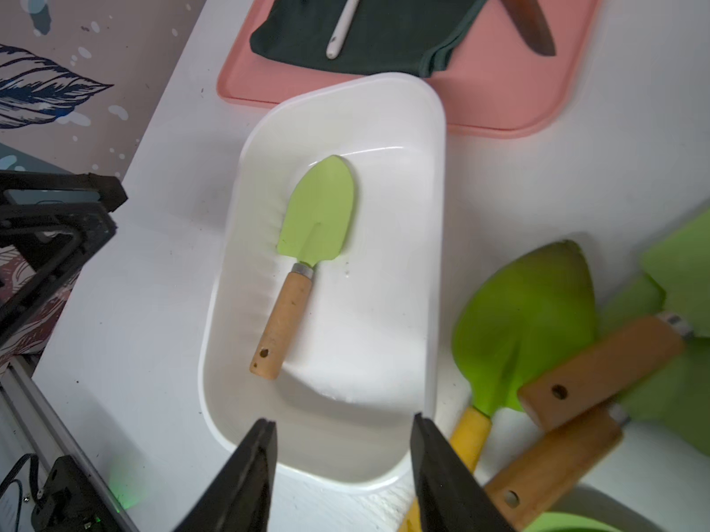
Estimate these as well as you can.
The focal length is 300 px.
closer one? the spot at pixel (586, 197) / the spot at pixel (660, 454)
the spot at pixel (660, 454)
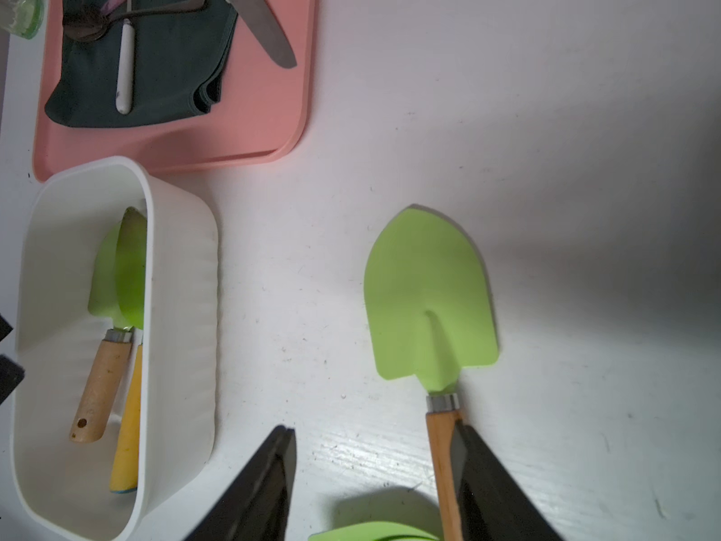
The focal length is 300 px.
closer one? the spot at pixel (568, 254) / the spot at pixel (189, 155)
the spot at pixel (568, 254)
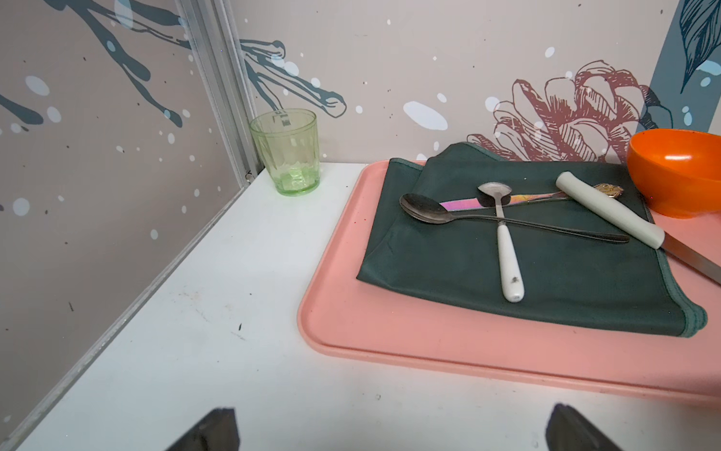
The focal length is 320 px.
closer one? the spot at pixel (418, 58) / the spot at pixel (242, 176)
the spot at pixel (418, 58)
